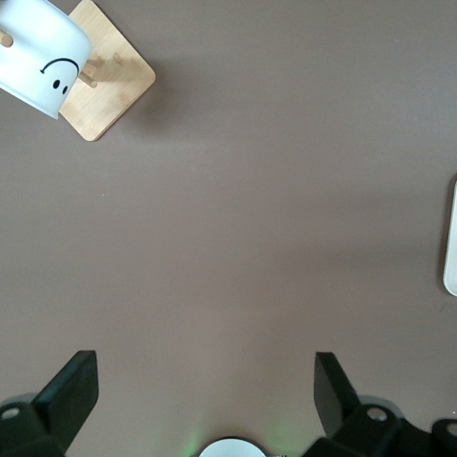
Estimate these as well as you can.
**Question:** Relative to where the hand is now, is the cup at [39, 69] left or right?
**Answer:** left

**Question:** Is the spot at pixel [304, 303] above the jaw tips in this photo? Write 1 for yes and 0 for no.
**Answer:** 1

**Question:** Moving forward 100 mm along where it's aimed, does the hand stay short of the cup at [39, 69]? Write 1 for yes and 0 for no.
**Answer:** 1

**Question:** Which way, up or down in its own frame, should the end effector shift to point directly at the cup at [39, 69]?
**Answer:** up

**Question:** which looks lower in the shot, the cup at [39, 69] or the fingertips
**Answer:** the fingertips

